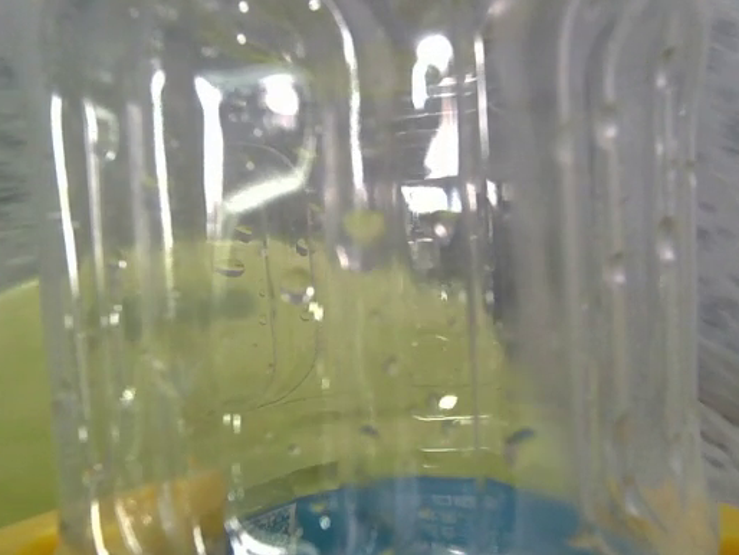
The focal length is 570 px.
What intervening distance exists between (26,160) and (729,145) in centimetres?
56.6

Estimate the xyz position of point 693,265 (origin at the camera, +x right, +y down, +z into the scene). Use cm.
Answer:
(35.7, -1.4, 59.9)

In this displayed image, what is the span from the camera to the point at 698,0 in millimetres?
485

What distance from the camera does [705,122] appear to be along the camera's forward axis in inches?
20.70

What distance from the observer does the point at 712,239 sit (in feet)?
1.88

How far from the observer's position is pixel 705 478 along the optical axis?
1.610 ft

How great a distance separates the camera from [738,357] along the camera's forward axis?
0.60m

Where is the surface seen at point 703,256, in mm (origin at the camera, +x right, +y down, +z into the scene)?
(362, -23, 588)

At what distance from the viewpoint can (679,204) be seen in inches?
22.80

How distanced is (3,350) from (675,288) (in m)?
0.62

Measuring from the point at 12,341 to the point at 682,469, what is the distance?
0.54 meters

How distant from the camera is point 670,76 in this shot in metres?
0.53

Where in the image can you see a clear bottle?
(367, 279)

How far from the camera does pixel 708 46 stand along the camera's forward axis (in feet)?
1.62
